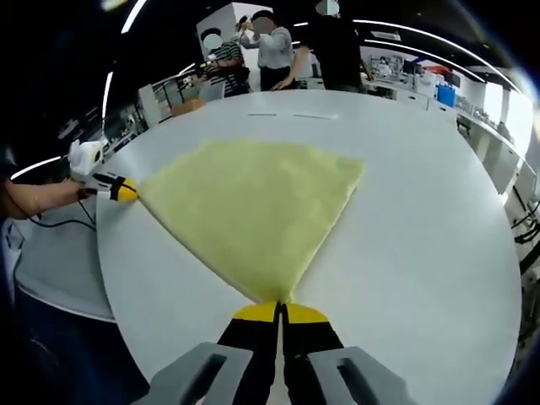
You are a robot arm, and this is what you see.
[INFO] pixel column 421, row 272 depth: 11.3 cm
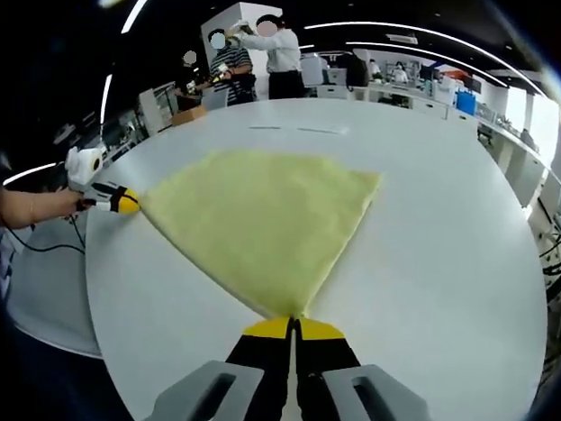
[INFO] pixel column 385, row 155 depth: 28.5 cm
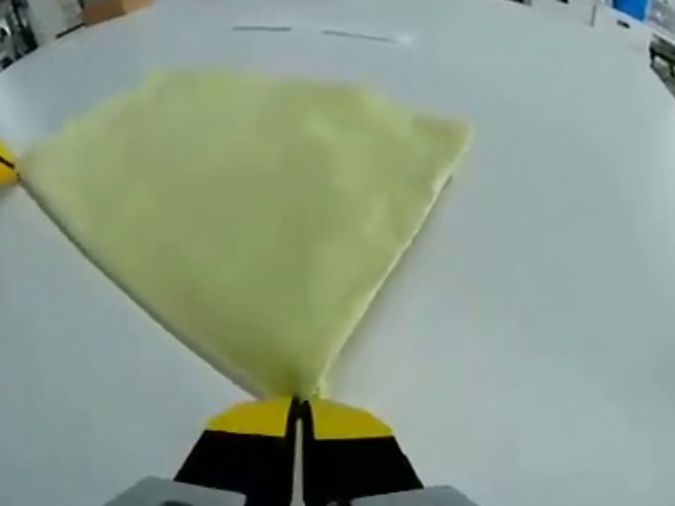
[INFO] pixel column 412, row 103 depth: 26.8 cm
